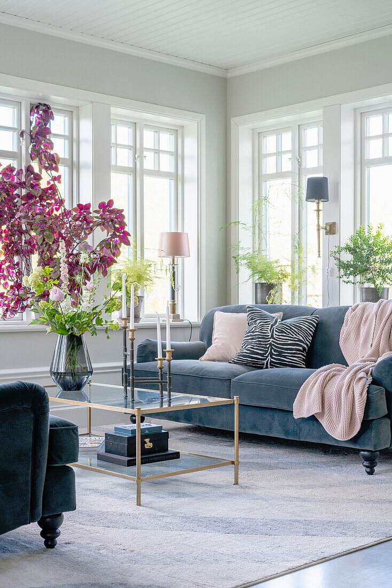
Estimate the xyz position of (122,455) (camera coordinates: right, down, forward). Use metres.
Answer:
(-0.36, 0.79, 3.40)

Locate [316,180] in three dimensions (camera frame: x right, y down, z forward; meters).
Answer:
(0.97, -0.91, 5.59)

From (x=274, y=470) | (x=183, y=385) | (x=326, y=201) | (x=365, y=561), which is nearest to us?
(x=365, y=561)

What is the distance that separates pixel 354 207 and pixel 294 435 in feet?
8.08

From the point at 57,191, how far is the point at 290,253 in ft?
6.98

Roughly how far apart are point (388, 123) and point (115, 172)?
230cm

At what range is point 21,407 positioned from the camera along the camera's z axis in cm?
239

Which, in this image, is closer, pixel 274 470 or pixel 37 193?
pixel 274 470

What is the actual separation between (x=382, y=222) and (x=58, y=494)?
3.88 metres

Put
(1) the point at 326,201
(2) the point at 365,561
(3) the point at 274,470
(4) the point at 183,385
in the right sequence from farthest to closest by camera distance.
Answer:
1. (1) the point at 326,201
2. (4) the point at 183,385
3. (3) the point at 274,470
4. (2) the point at 365,561

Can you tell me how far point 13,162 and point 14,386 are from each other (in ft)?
11.1

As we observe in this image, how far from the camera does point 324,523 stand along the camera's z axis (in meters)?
2.85

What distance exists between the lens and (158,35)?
220 inches

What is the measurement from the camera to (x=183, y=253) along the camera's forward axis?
19.3 feet

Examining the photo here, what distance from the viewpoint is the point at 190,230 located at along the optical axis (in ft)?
21.1

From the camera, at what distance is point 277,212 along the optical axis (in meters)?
6.39

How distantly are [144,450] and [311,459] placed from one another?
118 centimetres

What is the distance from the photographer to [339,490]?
3.40 m

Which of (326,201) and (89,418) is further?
(326,201)

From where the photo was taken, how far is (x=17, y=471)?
7.72 ft

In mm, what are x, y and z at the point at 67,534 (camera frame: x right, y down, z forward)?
(-501, 937, 2730)

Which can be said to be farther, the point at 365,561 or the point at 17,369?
the point at 17,369

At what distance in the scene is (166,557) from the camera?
2.46 meters
